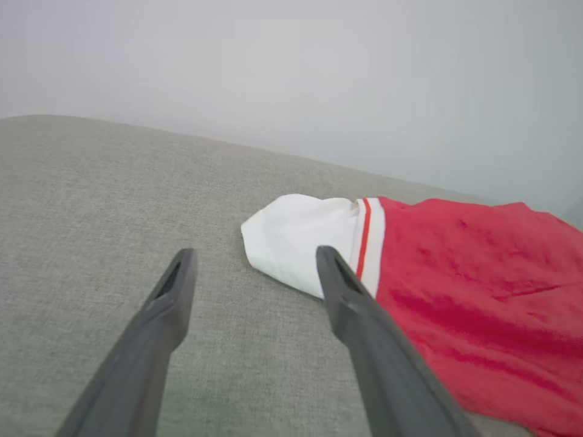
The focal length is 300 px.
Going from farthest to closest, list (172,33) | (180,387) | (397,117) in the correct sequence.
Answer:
(397,117) > (172,33) > (180,387)

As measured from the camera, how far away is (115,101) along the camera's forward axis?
0.47 metres

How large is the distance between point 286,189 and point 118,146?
0.618ft

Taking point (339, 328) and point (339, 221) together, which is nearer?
point (339, 328)

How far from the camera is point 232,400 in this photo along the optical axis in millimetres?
148

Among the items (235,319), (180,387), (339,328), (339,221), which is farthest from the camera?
(339,221)

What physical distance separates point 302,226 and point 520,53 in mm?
492

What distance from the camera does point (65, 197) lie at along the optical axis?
0.739 ft

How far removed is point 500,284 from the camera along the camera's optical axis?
23.5 centimetres

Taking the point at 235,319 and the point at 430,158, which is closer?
the point at 235,319

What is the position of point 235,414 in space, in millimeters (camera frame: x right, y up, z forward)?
(-28, -101, 143)

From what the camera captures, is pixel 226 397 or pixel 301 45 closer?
pixel 226 397

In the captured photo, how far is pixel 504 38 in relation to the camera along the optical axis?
459 millimetres

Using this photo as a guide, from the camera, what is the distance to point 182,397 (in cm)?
14.2

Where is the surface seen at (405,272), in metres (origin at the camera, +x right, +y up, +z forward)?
(0.078, -0.037, 0.210)

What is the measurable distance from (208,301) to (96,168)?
184 mm

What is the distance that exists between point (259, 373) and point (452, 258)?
16.4 cm

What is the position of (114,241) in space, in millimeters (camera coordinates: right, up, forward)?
(-129, -16, 202)

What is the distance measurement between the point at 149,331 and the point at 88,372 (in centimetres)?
11.4

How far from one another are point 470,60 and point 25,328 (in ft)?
2.01

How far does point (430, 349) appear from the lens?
0.611ft

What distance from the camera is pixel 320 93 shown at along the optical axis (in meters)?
0.49

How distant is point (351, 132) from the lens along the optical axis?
0.54 metres
